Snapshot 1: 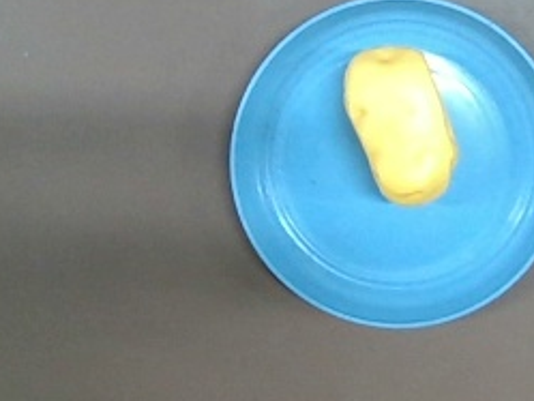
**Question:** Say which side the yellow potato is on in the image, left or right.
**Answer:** right

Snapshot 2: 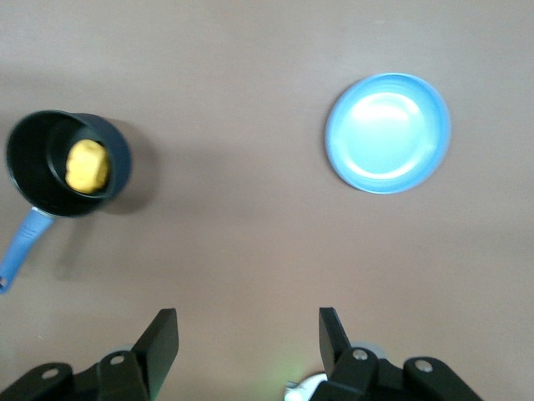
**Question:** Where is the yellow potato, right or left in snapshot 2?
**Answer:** left

